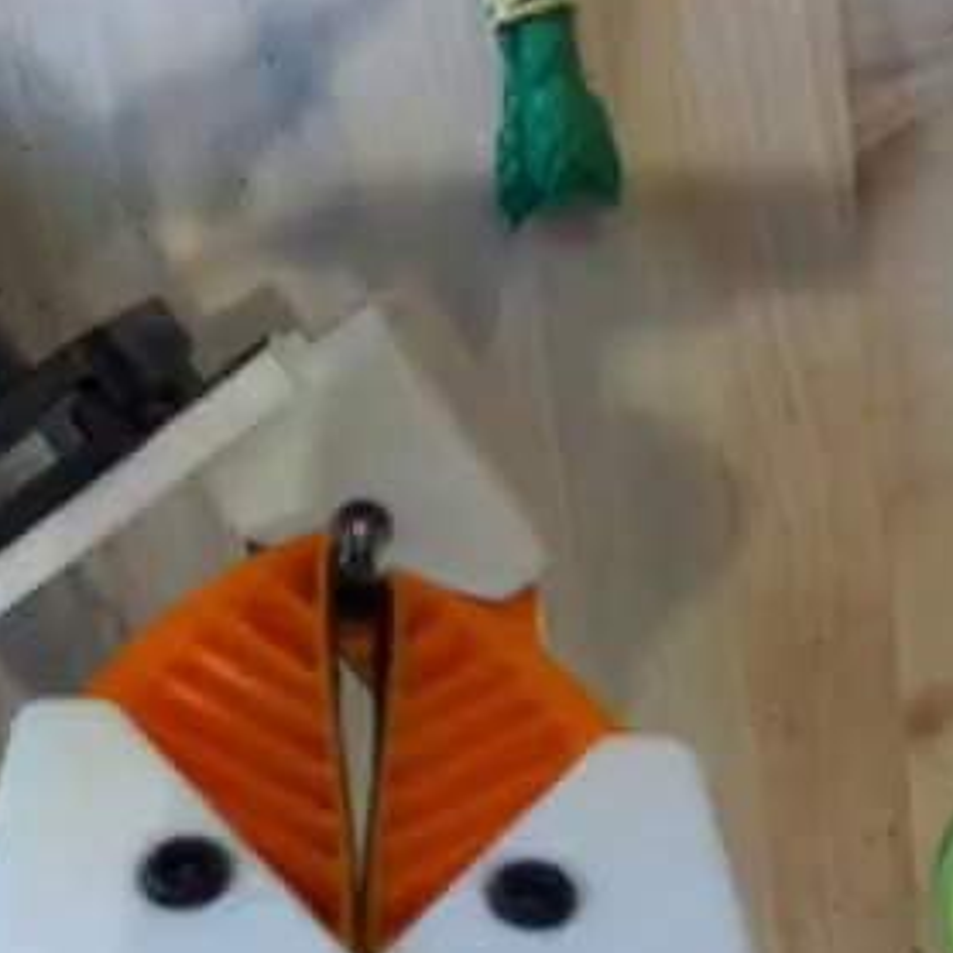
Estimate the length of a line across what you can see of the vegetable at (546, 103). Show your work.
Actual span ≈ 2.7 cm
Opposite edges: (501, 106), (600, 100)
Span in the image = sqrt((600 - 501)^2 + (106 - 100)^2) = 99 px
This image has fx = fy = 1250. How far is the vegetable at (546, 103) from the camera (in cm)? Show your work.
Distance from the camera = focal length * actual span / span in the image = 1250 * 2.7 / 99 = 34.1 cm
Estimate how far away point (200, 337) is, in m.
0.384
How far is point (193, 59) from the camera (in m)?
0.362
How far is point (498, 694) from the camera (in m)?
0.172
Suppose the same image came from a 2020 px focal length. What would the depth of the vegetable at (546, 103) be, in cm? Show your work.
Distance from the camera = focal length * actual span / span in the image = 2020 * 2.7 / 99 = 55.1 cm
